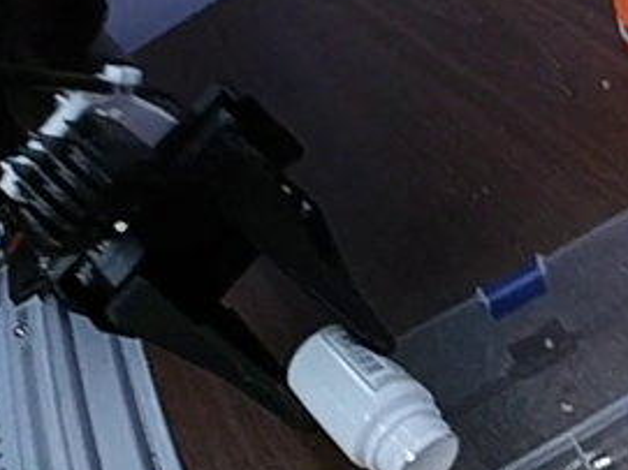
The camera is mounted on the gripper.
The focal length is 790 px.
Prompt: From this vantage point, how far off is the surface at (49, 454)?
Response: 39.3 centimetres

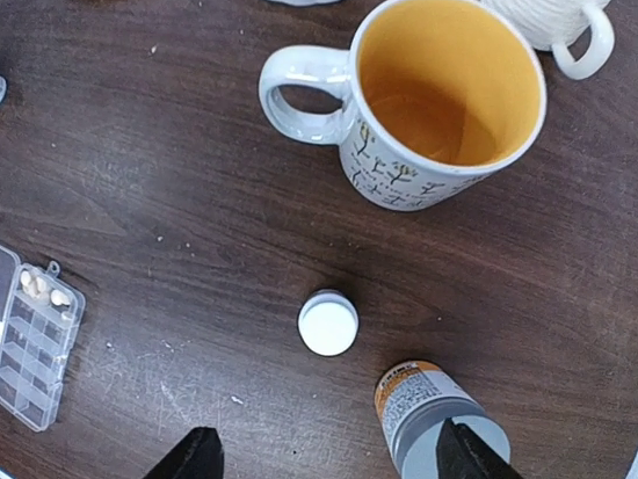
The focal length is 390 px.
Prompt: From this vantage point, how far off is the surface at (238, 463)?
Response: 25.2 centimetres

